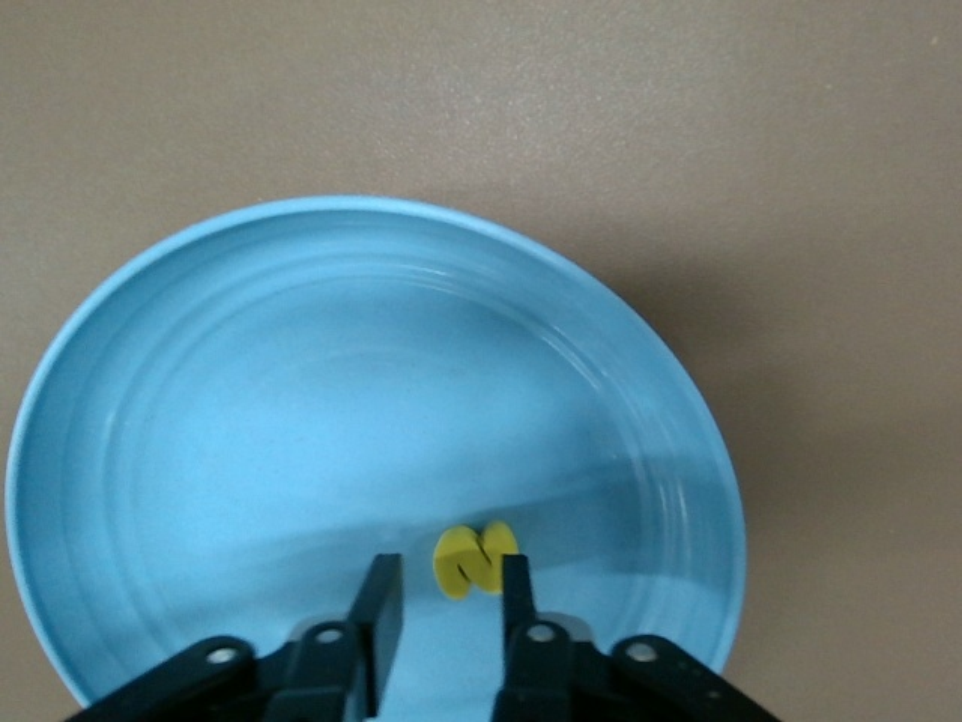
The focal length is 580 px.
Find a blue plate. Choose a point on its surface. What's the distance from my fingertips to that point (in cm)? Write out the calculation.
Where the fingertips would meet: at (449, 587), depth ≈ 16.4 cm
Blue plate: at (316, 384), depth ≈ 16.2 cm
Forward = object depth − fingertip depth = 16.2 − 16.4 = -0.2 cm
Right of the fingertips ≈ -3.7 cm
Down from the fingertips ≈ -5.8 cm
Straight-line distance = √(forward² + right² + down²) = √((-0.2)² + (-3.7)² + (-5.8)²) = 6.9 cm
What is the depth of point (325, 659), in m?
0.109
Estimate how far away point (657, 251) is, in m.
0.153
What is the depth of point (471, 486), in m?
0.168
